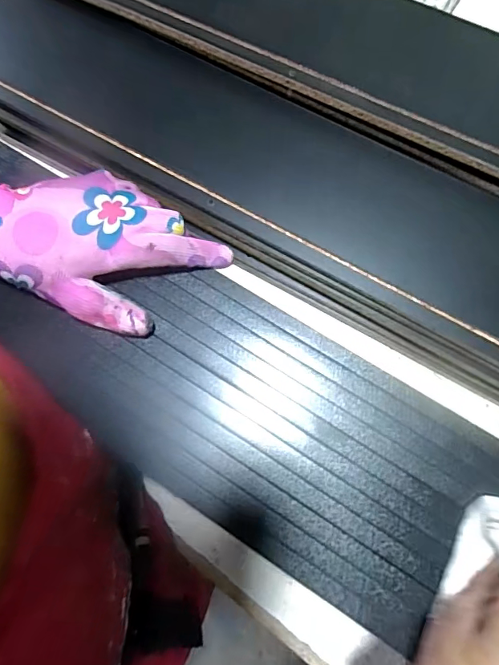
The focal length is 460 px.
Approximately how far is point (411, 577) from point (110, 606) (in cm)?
17.0

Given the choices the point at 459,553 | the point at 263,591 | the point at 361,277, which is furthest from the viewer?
the point at 263,591

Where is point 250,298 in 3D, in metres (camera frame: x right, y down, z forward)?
(0.003, -0.027, 0.308)

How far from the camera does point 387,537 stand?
283 millimetres

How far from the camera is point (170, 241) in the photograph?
29.2 centimetres

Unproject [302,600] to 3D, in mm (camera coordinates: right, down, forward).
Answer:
(47, 214, 406)

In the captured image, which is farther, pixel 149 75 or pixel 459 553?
pixel 149 75

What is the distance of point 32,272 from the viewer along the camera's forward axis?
0.285 meters

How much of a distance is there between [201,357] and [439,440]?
0.158 m

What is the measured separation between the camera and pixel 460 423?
0.288 metres

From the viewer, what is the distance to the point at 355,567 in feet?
0.925

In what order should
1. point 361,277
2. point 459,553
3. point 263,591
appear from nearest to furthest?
point 459,553 → point 361,277 → point 263,591

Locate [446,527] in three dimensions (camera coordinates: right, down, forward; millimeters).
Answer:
(118, 110, 281)

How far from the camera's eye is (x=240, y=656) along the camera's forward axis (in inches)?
47.86

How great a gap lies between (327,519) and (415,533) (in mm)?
52

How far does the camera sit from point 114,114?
41.6cm

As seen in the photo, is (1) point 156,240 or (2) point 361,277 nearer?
(1) point 156,240

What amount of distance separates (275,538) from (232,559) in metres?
0.147

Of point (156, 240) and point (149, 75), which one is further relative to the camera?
point (149, 75)

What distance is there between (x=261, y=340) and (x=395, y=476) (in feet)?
0.384

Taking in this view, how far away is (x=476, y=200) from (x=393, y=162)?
78mm

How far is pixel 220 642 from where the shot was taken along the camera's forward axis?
4.004ft

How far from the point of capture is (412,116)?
358mm
